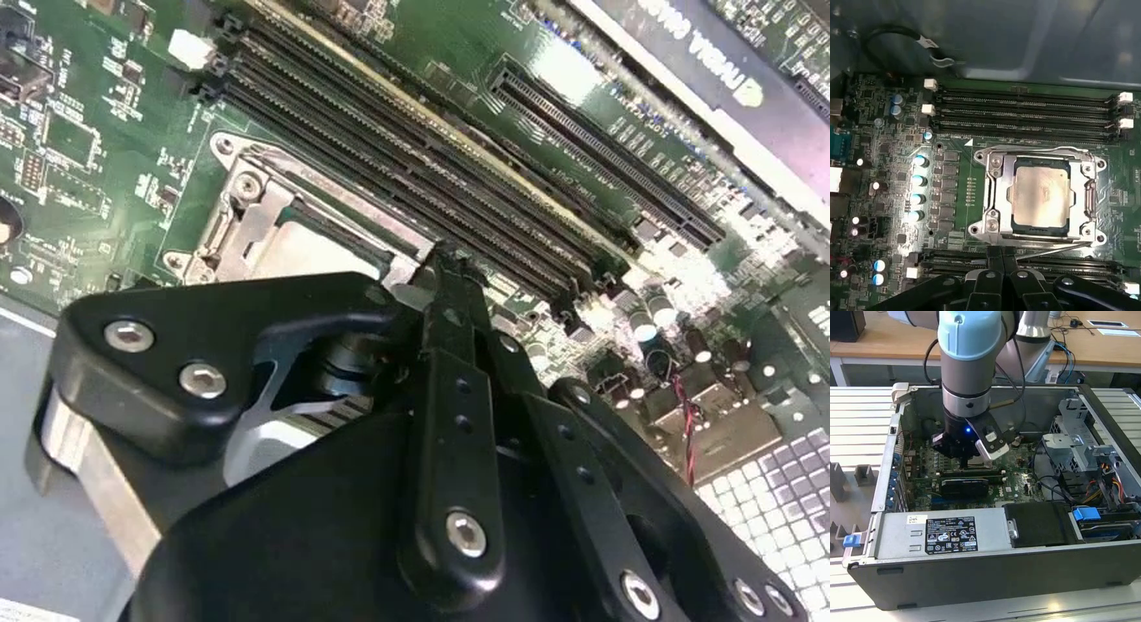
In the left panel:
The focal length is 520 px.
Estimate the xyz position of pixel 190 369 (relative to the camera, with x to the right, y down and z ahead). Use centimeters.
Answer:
(-3.1, 0.8, 7.1)

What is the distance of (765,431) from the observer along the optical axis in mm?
184

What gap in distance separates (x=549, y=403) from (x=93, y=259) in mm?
187

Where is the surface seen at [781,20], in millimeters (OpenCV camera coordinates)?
(95, -74, 131)

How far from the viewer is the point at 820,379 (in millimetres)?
172

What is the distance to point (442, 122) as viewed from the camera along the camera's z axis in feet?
0.504

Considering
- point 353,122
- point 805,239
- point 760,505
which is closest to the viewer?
point 805,239

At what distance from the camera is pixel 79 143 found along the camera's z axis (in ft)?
0.559

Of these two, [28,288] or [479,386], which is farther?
[28,288]

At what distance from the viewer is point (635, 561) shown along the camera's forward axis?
6.9 cm

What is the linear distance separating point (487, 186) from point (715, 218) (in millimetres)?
76

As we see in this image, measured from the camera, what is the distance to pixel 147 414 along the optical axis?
0.065 meters

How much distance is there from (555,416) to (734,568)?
0.116ft

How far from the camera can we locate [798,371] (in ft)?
0.586

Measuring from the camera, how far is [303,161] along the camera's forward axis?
0.166m

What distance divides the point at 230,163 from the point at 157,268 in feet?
0.199

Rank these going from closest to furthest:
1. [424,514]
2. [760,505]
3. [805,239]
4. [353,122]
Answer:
[424,514]
[805,239]
[353,122]
[760,505]

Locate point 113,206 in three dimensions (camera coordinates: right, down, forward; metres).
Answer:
(-0.108, -0.037, 0.185)

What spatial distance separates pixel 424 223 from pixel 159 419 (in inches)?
4.91

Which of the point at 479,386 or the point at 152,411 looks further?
the point at 479,386

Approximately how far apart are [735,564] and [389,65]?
0.461 ft

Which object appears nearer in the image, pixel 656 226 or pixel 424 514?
pixel 424 514

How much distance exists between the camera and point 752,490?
18.1 centimetres
